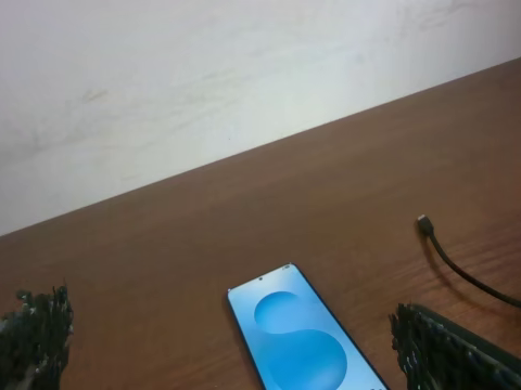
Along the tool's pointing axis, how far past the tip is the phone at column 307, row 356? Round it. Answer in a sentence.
Looking down the gripper's axis, the fingertips are behind the phone at column 307, row 356 by 12 cm.

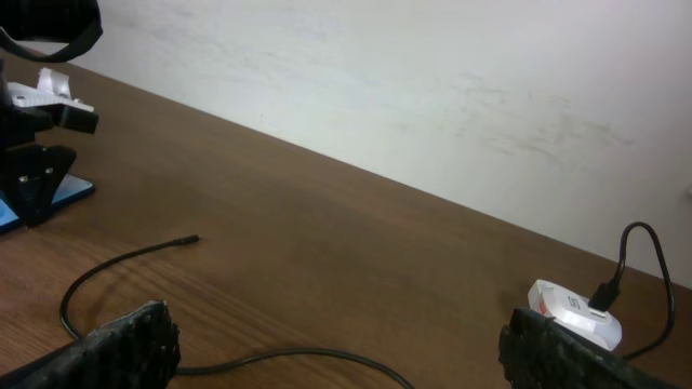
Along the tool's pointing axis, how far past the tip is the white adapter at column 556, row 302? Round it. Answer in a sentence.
Looking down the gripper's axis, the fingertips are behind the white adapter at column 556, row 302 by 19 cm.

